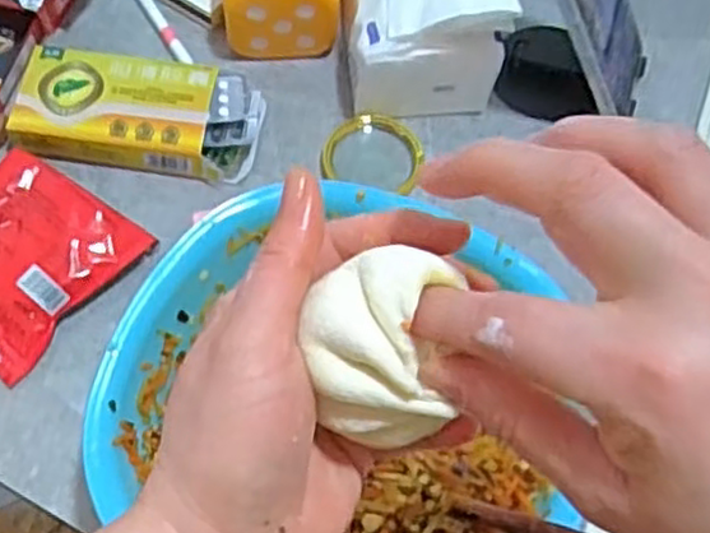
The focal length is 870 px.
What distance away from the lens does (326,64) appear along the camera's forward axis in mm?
676

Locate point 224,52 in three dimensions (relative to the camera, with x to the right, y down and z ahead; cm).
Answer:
(-10.3, -16.4, 67.0)

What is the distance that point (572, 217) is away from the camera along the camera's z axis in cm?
22.2

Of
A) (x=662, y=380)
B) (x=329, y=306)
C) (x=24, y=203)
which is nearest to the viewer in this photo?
(x=662, y=380)

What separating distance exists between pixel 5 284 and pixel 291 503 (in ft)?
1.214

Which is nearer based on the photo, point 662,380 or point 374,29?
point 662,380

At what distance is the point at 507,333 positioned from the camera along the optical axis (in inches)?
9.01

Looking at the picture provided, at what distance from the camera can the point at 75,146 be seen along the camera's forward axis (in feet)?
1.991

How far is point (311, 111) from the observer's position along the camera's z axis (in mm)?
654

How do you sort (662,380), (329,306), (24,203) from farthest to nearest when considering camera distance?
(24,203) > (329,306) > (662,380)

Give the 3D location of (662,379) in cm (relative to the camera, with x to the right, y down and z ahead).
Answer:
(6.8, 2.6, 20.7)

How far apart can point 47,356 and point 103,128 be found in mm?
167

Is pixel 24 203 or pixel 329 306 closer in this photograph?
pixel 329 306

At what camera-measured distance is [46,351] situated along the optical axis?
0.546 meters

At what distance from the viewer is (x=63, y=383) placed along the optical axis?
544mm

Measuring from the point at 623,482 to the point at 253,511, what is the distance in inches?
3.87

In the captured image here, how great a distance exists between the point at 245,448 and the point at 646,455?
0.335 feet

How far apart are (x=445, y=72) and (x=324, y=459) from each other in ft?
1.294

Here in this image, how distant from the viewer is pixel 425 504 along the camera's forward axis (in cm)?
44.8

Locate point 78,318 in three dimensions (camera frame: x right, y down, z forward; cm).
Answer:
(-18.4, 3.4, 55.7)

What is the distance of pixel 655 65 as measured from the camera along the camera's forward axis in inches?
27.34

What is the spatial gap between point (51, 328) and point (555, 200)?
413 millimetres
